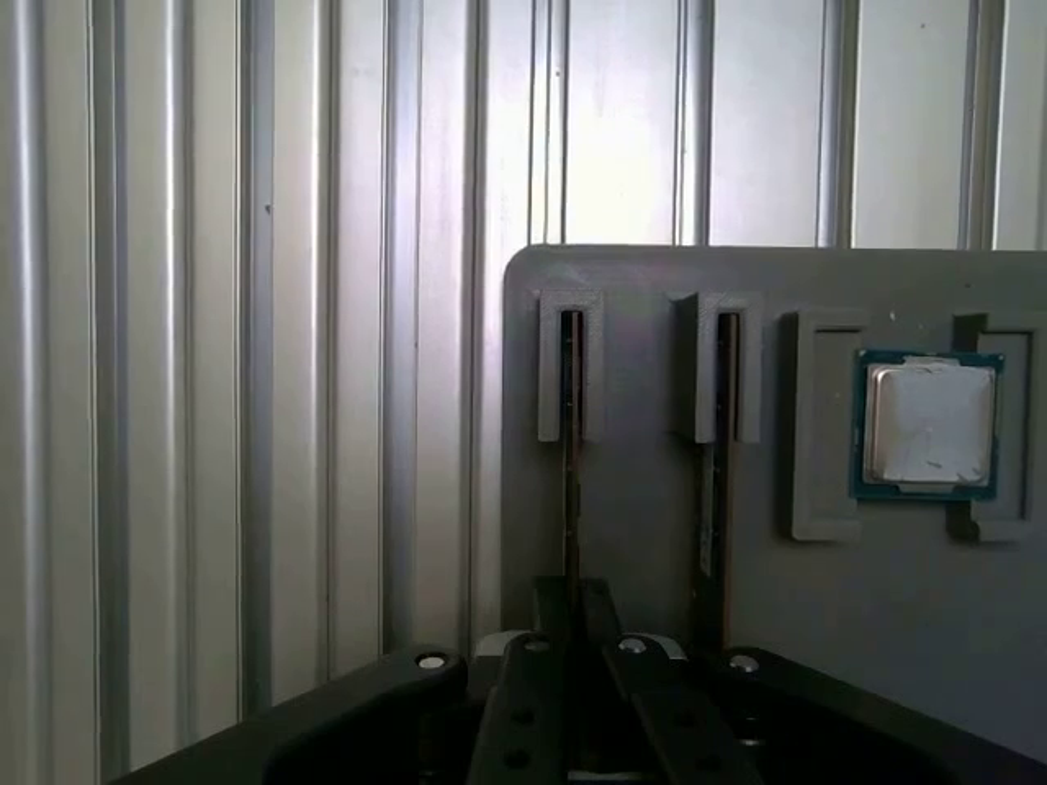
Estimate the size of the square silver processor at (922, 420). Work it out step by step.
Real size ≈ 3.2 cm
Edges: (866, 418), (993, 423)
Apparent size = √((993 − 866)² + (423 − 418)²) = 127 px
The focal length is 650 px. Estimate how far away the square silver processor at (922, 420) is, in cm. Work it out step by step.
Distance = focal length × real size ÷ apparent size = 650 × 3.2 ÷ 127 = 16.4 cm
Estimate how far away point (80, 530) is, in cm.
17.7
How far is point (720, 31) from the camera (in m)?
0.172
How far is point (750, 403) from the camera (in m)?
0.146
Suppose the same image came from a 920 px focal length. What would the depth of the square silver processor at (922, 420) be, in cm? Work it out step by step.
Distance = focal length × real size ÷ apparent size = 920 × 3.2 ÷ 127 = 23.2 cm
